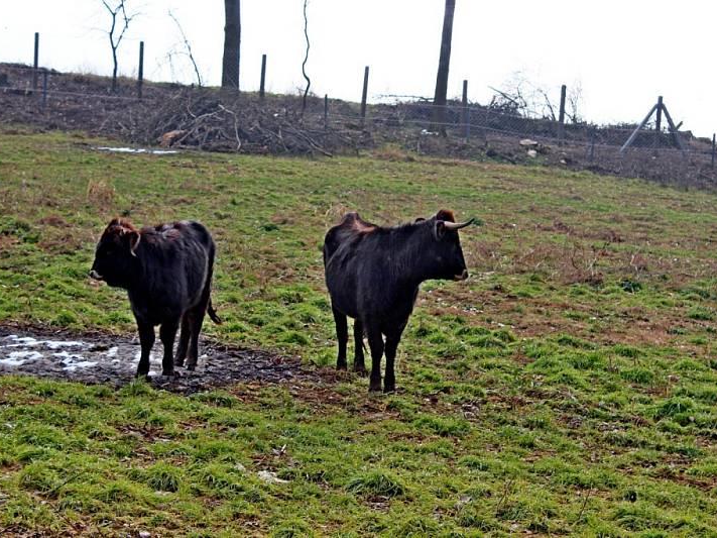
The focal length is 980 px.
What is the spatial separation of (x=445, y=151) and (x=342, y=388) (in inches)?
905

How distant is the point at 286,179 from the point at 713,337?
40.7 ft

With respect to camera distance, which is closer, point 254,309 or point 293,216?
point 254,309

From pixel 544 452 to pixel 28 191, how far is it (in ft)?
41.5

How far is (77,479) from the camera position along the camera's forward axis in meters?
6.20

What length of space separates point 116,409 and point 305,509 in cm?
227

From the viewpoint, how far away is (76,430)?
7.22 m

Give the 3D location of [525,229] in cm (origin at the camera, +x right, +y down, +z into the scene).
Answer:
(325, -76, 1913)

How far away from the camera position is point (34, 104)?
2950 centimetres

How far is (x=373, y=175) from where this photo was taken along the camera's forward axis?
2486 centimetres

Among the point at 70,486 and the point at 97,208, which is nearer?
the point at 70,486

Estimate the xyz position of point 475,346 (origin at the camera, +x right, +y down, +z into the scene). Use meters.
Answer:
(1.32, 0.88, 11.15)

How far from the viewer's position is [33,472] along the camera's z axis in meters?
6.20

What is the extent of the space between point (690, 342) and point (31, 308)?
776cm

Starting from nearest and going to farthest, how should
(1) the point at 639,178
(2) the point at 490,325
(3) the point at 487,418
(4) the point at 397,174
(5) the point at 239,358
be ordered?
(3) the point at 487,418 → (5) the point at 239,358 → (2) the point at 490,325 → (4) the point at 397,174 → (1) the point at 639,178

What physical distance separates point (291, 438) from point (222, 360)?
2618 millimetres

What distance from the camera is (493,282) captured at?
14566 millimetres

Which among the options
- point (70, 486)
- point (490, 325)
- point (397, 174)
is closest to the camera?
point (70, 486)

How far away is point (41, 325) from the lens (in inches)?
420

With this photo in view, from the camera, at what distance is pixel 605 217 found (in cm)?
2149

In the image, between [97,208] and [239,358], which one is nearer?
[239,358]

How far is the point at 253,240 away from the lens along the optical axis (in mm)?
16200

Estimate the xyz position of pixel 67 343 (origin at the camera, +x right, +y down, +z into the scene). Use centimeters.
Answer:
(-296, 76, 999)
